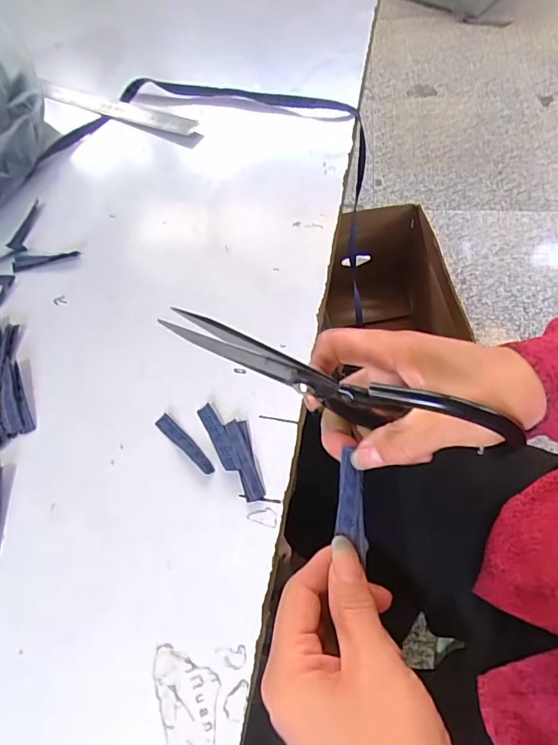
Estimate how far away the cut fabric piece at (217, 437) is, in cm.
32.6
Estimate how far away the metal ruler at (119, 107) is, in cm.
53.9
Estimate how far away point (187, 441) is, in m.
0.33
